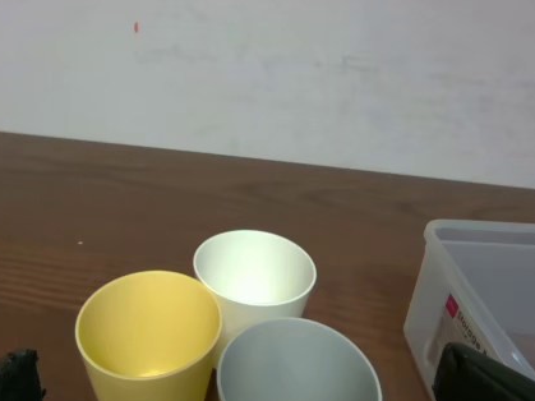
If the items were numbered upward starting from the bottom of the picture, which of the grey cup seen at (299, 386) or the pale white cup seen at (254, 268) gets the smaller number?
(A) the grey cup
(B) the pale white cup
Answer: (A)
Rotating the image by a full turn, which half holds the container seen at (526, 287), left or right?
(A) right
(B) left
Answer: (A)
